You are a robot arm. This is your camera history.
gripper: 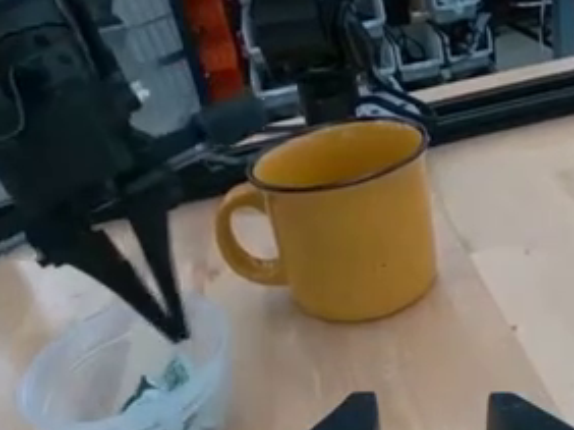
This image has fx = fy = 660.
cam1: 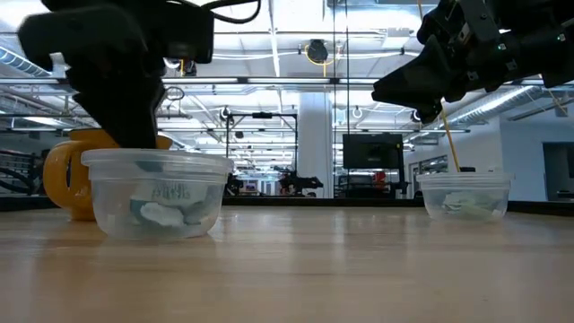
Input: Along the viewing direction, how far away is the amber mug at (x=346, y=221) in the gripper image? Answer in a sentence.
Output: The distance between the lens and the amber mug at (x=346, y=221) in the gripper image is 36.3 centimetres.
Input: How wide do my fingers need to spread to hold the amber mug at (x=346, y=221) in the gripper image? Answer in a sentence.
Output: The span of the amber mug at (x=346, y=221) in the gripper image from edge to edge is 9.3 centimetres.
